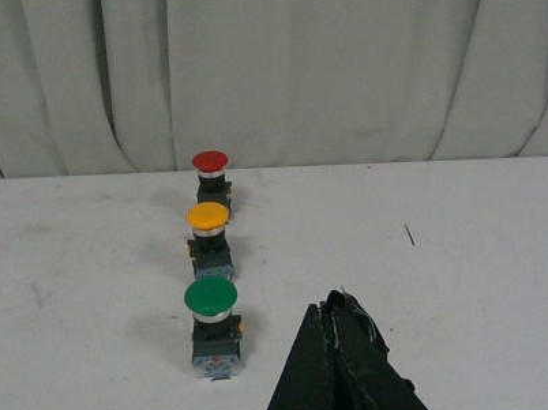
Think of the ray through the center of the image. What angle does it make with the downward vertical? Around 57 deg
